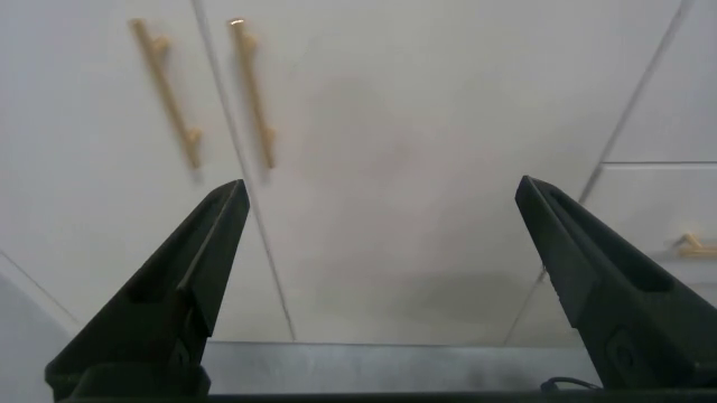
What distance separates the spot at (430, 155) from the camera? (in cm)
The spot at (430, 155) is at a depth of 35.3 centimetres.

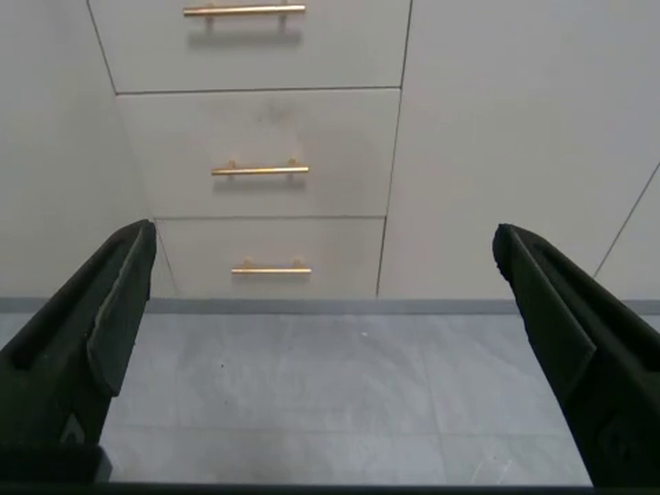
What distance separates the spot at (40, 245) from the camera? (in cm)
The spot at (40, 245) is at a depth of 77.8 centimetres.

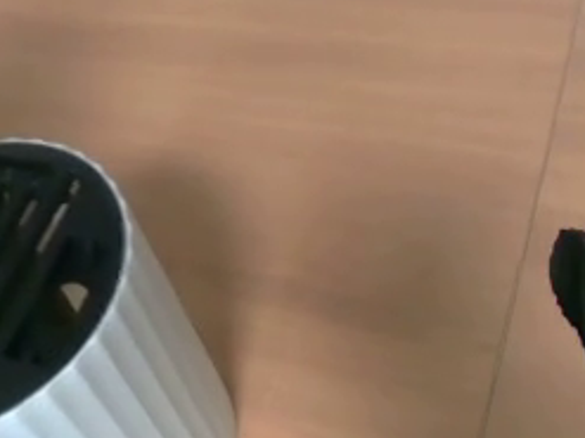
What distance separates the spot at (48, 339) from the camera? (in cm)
The spot at (48, 339) is at a depth of 27.5 centimetres.

